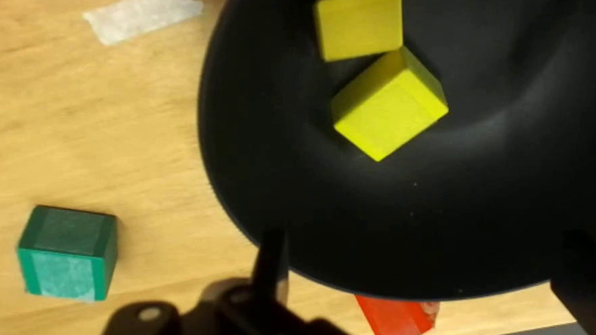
Comparing the green block at pixel (x=67, y=246) and the black bowl, the more distant object is the green block.
A grasp on the yellow block at pixel (x=390, y=103) requires a jaw opening of about 4.0 centimetres.
Relative to the camera, the yellow block at pixel (x=390, y=103) sits at a depth of 18.4 centimetres.
